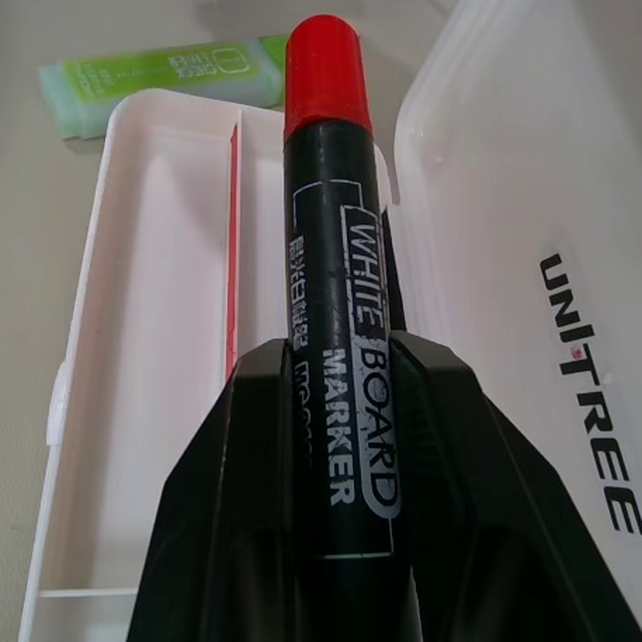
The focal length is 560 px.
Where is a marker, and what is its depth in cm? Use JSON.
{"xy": [350, 557], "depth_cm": 7.3}
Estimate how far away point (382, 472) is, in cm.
7.7
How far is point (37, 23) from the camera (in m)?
0.197
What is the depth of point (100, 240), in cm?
15.5
